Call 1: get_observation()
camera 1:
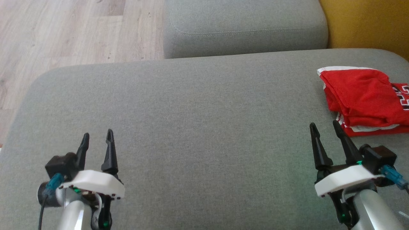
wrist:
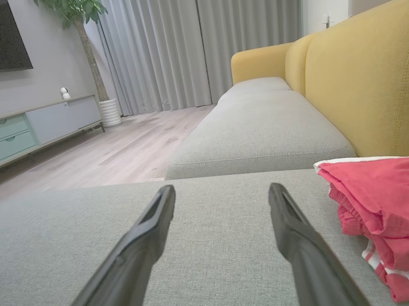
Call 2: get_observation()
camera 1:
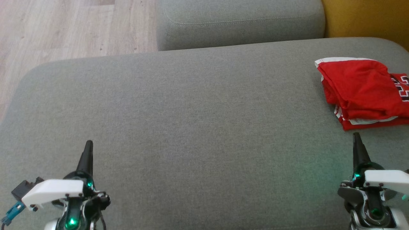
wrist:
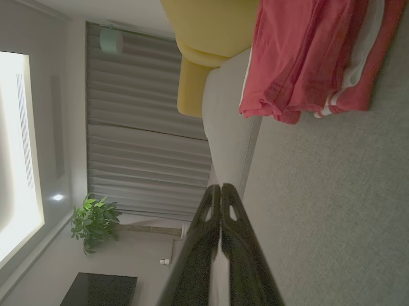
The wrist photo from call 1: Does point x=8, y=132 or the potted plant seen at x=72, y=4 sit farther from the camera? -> The potted plant seen at x=72, y=4.
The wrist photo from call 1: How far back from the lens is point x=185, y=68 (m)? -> Around 3.80 m.
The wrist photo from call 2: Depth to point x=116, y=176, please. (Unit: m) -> Around 4.10 m.
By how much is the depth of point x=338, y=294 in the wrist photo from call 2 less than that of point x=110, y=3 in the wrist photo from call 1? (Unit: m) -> 3.52 m.
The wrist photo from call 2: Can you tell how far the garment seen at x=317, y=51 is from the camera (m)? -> Around 0.16 m.
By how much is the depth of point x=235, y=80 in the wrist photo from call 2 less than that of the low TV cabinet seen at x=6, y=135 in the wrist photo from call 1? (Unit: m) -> 1.14 m.
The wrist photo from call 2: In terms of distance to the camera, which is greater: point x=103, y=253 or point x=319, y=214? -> Point x=103, y=253.
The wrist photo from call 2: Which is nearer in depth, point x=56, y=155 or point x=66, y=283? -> Point x=66, y=283.
